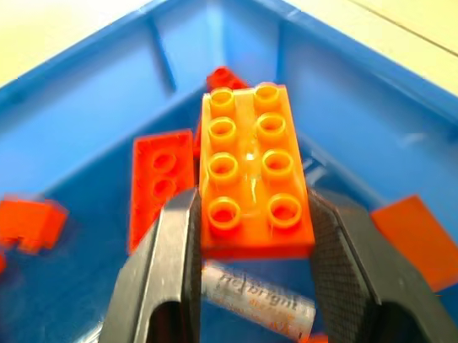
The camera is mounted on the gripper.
the orange brick width (real) (millimetres) = 29
the battery distance from viewpoint (millimetres) = 126
the orange brick z distance from camera (millimetres) = 96
